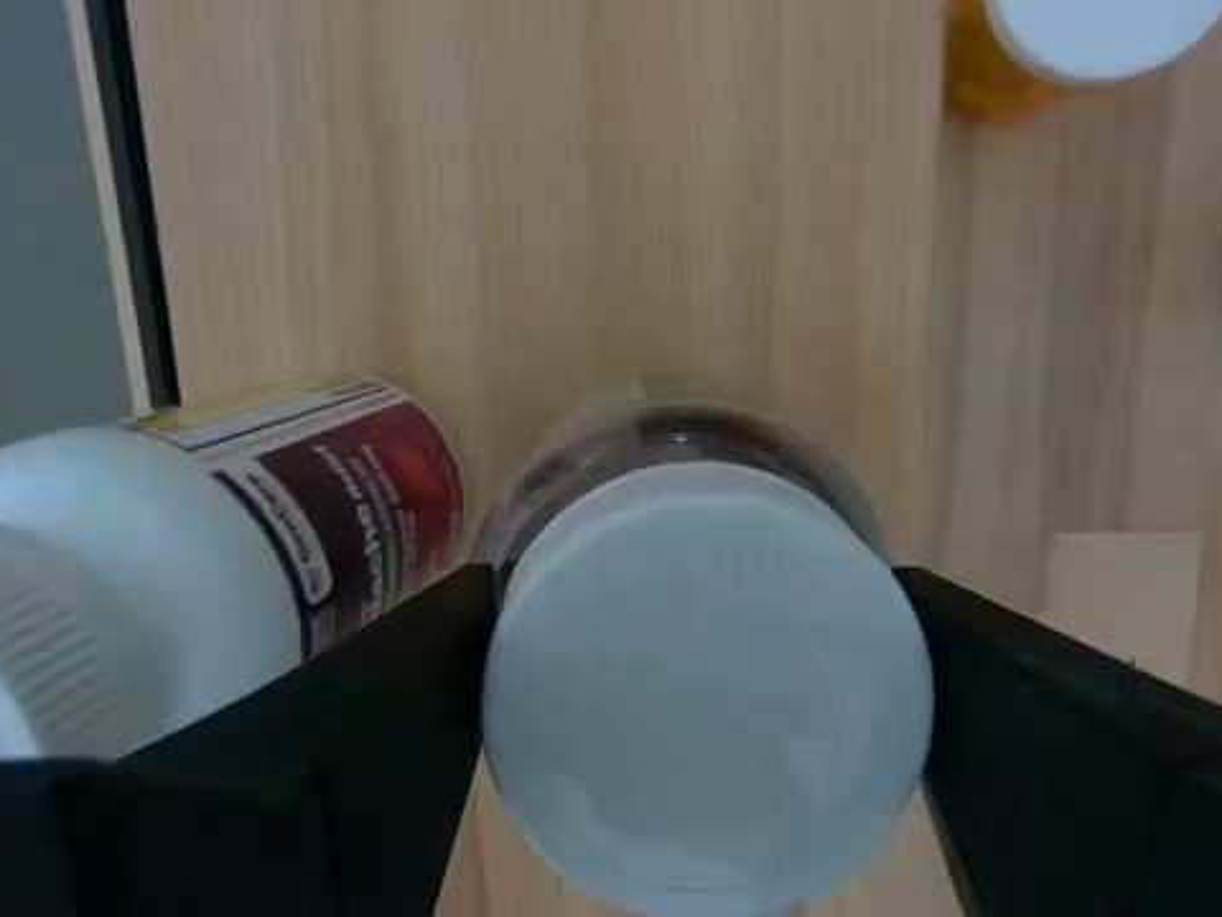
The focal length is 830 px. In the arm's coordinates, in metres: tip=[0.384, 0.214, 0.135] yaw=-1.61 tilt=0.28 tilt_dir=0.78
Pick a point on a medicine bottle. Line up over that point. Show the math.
Medicine bottle: pixel (703, 691)
Going straight down, the gripper lands at: (708, 610)
Gap right in the image ≈ 0.003 m
Gap up in the image ≈ -0.001 m
Image right, in the arm's axes = (cos(yaw), sin(yaw)) = (cos(-1.61), sin(-1.61)) = (-0.039, -0.999)
Image up, in the arm's axes = (-sin(yaw), cos(yaw)) = (0.999, -0.039)
Move = gap right × image right + gap up × image up = 0.003 × (-0.039, -0.999) + (-0.001) × (0.999, -0.039) = (-0.001, -0.003) m
Goal = tip + move = (0.384, 0.214) + (-0.001, -0.003) = (0.383, 0.211) m
Length of the move = √((-0.001)² + (-0.003)²) = 0.003 m
Lined up already (within 0.02 m)? 0.003 < 0.02, so yes
